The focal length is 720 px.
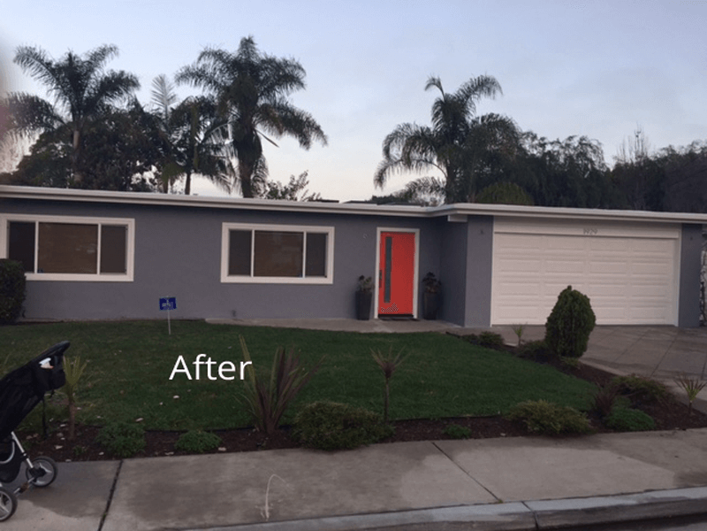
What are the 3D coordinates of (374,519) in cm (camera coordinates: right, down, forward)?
(14, 171, 483)

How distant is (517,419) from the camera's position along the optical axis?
7230 mm

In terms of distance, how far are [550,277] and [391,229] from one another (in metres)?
3.69

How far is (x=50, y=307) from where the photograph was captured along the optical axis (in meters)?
14.6

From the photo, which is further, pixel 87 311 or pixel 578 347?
pixel 87 311

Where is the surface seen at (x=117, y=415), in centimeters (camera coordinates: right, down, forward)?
(-232, 148, 707)

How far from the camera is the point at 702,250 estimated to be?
55.7 ft

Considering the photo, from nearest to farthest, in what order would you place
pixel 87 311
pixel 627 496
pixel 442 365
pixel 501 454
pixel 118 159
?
pixel 627 496
pixel 501 454
pixel 442 365
pixel 87 311
pixel 118 159

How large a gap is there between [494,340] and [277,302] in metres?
5.40

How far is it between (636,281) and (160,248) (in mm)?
10713

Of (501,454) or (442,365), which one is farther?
(442,365)

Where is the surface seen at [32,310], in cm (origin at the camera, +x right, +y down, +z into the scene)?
(-650, 90, 1450)

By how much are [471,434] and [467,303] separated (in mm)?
8410

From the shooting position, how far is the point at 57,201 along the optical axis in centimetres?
1447

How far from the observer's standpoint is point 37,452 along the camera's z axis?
6035mm

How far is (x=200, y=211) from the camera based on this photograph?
1524 centimetres

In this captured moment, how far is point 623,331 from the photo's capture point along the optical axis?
15.3 m

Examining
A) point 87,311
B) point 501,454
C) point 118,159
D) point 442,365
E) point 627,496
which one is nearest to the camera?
point 627,496

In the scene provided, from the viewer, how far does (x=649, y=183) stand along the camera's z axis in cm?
3700

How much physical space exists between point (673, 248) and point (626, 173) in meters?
23.7

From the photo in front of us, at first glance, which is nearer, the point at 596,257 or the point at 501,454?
the point at 501,454

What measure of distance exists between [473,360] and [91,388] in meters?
5.32

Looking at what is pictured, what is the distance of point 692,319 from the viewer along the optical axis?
16.7m
